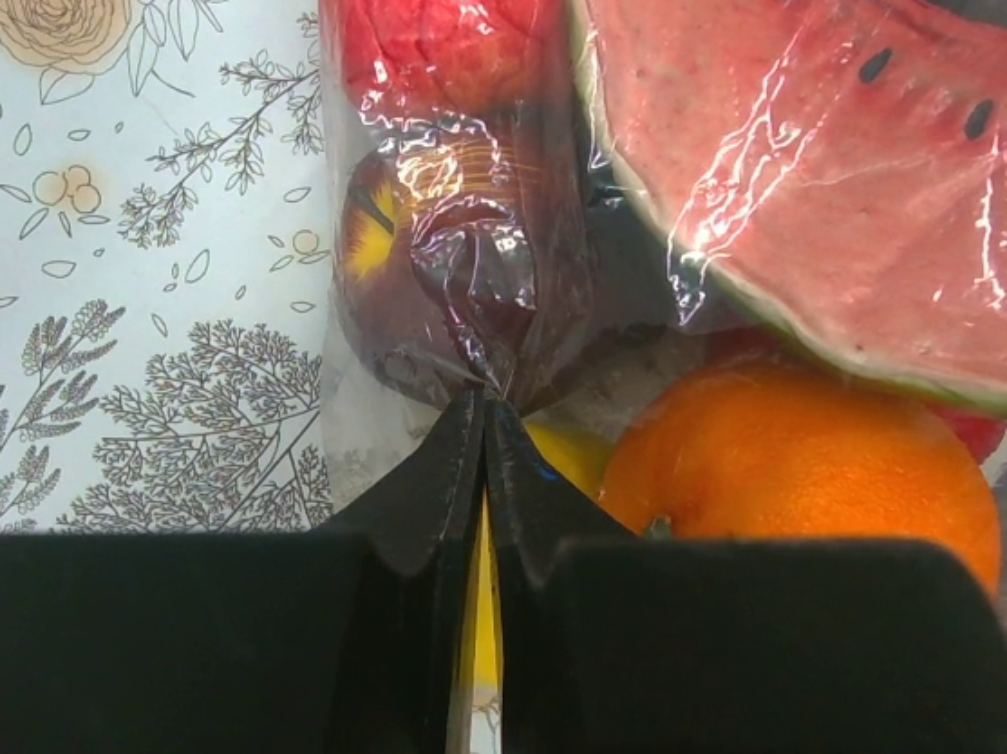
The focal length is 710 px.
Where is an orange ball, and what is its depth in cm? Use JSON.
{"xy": [760, 451], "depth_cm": 12.5}
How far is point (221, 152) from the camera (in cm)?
20.3
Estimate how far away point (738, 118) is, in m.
0.116
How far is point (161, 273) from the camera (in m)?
0.206
